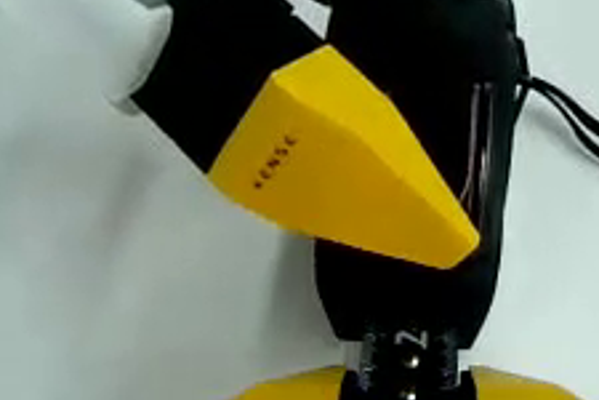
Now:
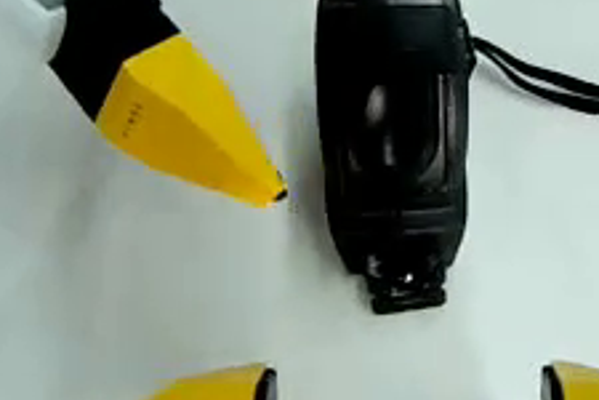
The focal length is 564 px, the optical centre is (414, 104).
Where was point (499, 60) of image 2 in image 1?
[567, 111]
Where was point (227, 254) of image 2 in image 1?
[212, 293]
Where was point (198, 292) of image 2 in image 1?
[171, 328]
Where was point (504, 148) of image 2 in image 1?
[556, 219]
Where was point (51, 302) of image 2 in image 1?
[21, 303]
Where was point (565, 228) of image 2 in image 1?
out of view
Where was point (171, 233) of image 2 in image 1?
[159, 255]
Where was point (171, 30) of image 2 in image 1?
moved
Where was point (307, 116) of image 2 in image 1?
hidden
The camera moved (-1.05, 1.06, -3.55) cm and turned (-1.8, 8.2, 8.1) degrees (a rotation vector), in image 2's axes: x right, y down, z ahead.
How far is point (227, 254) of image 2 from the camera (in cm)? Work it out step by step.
Same point in image 1: (212, 293)
Lens distortion: too large to triangulate
Depth ≈ 19.1 cm
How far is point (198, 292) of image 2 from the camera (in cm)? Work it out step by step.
Same point in image 1: (171, 328)
Lens distortion: too large to triangulate
Depth ≈ 17.9 cm
